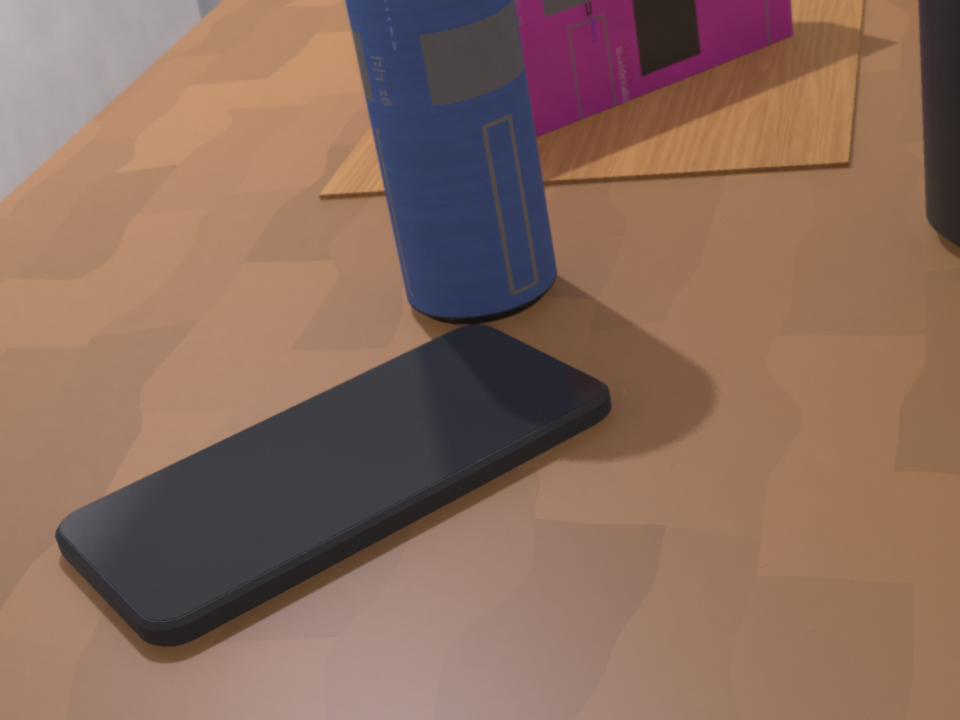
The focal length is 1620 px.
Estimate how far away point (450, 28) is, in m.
0.494
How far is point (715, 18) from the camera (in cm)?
71.3
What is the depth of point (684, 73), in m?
0.714
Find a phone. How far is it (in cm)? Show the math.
Position in the image: (324, 480)
Edges: (97, 592), (571, 366)
Size in pixels = √((571 − 97)² + (592 − 366)²) = 525 px
Actual size ≈ 15.5 cm
Depth = focal length × actual size / size in pixels = 1620 × 15.5 / 525 = 47.8 cm
